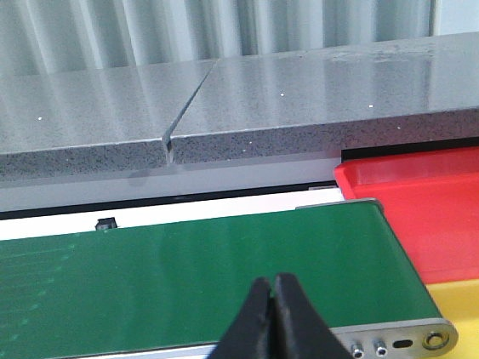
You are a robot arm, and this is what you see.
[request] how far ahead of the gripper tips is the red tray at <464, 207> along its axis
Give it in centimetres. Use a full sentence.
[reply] Counting only the direction the gripper points, the red tray at <464, 207> is ahead of the jaw tips by 35.5 cm.
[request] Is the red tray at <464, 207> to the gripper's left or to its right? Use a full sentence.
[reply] To line up with the red tray at <464, 207>, the gripper must shift right.
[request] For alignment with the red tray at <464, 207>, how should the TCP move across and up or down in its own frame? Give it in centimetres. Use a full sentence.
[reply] The in-plane displacement from the gripper axis to the red tray at <464, 207> amounts to 21.9 cm right and 11.5 cm down.
